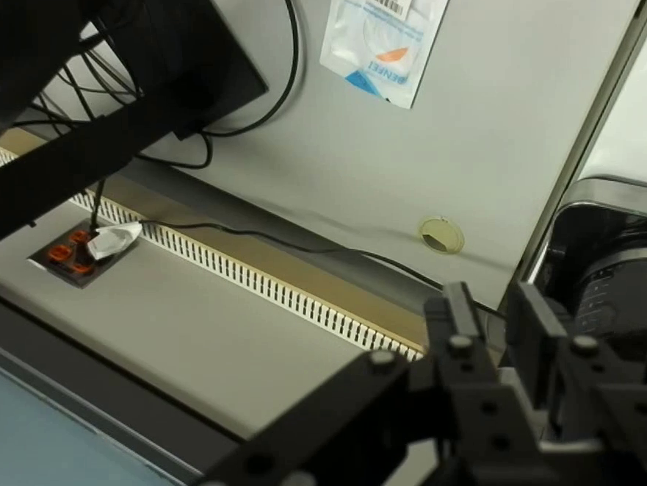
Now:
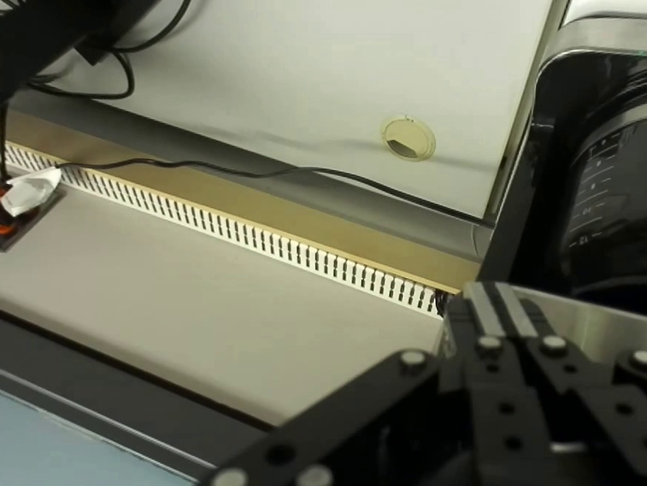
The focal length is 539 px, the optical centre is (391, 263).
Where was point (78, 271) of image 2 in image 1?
[142, 314]
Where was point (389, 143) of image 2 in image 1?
[424, 237]
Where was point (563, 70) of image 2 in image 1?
[575, 214]
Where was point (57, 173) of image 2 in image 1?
[138, 227]
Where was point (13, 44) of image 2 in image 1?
[131, 123]
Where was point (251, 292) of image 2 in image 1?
[289, 350]
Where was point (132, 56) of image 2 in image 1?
[216, 138]
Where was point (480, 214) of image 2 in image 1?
[495, 306]
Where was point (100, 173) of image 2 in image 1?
[173, 231]
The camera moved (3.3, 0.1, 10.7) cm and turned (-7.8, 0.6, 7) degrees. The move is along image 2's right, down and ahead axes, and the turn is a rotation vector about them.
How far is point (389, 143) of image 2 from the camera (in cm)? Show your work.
In image 1: (424, 237)
Lens distortion: small
With the camera's turn undone = (424, 237) rotated by (7.8, -0.6, -7) degrees = (411, 159)
Disparity in x = 411 − 389 = 22 px
Pixels from centre = 411 − 391 = 20 px
Depth = (focal length × move right − pixels from centre × move ahead) / disparity = (539 × 3.3 − 20 × 10.7) / 22 = (1778.7 − 214) / 22 = 1564.7 / 22 = 71.1 cm
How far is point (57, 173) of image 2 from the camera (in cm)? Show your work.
In image 1: (138, 227)
Lens distortion: small
With the camera's turn undone = (138, 227) rotated by (7.8, -0.6, -7) degrees = (120, 184)
Disparity in x = 120 − 57 = 63 px
Pixels from centre = 120 − 391 = -271 px
Depth = (focal length × move right − pixels from centre × move ahead) / disparity = (539 × 3.3 − (-271) × 10.7) / 63 = (1778.7 − (-2899.7)) / 63 = 4678.4 / 63 = 74.3 cm
